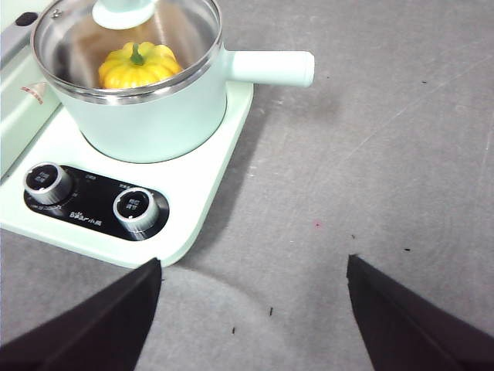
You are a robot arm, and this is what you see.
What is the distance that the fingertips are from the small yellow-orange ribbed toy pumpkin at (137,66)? 0.269 m
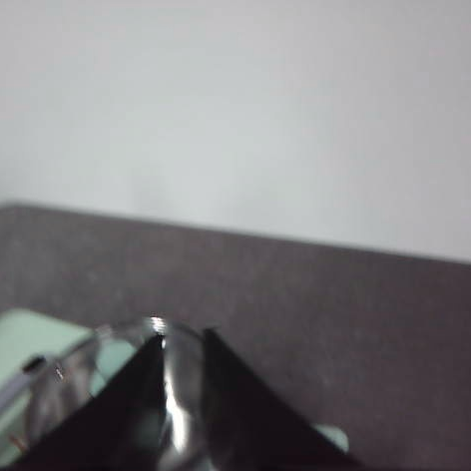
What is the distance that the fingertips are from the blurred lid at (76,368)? 0.301 m
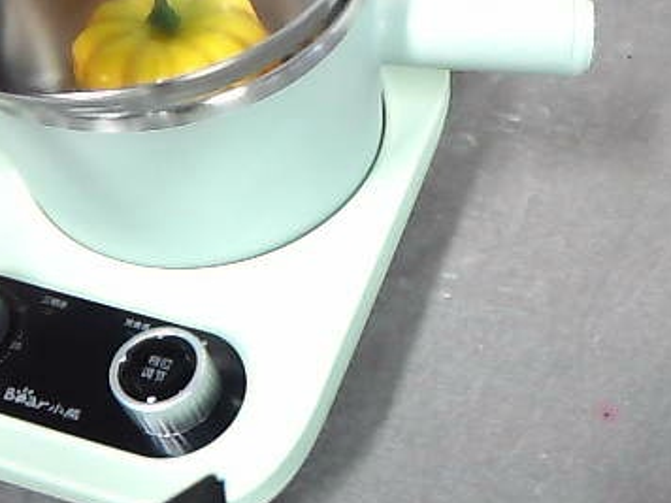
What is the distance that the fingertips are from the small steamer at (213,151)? 0.197 m
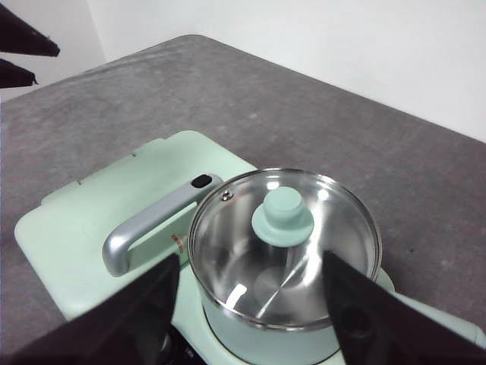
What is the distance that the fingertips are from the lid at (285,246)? 0.137 m
